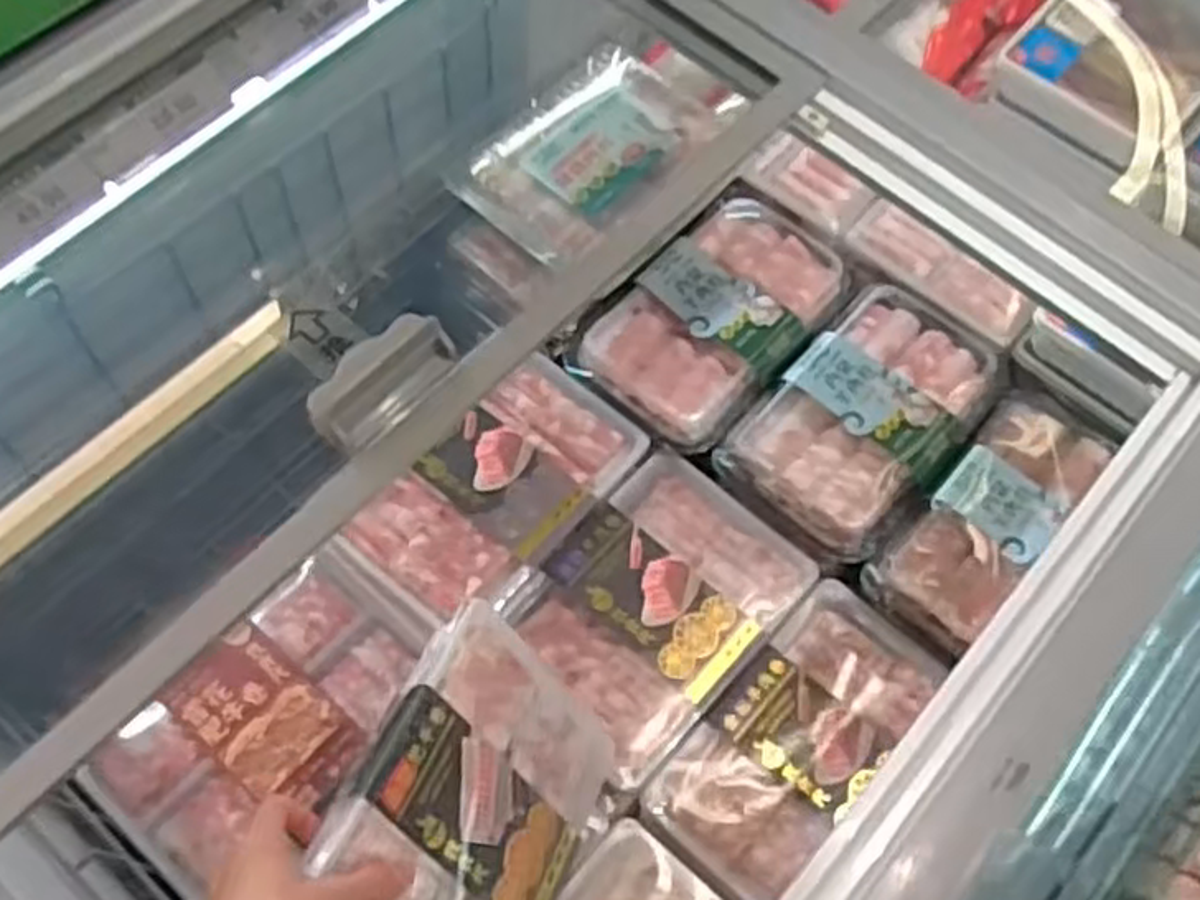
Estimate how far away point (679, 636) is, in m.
0.86
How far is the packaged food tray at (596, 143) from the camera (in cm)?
97.7
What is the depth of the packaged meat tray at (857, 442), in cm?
93.5
